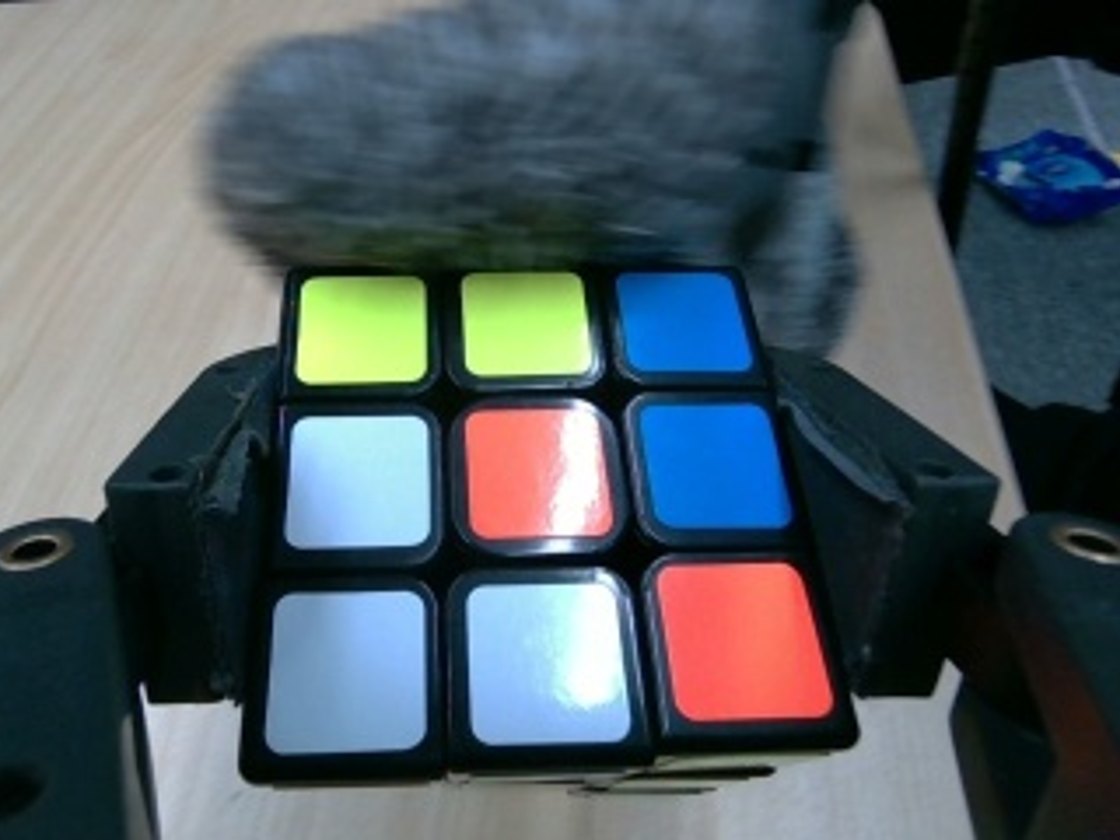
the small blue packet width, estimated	0.7 feet
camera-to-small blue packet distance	4.1 feet
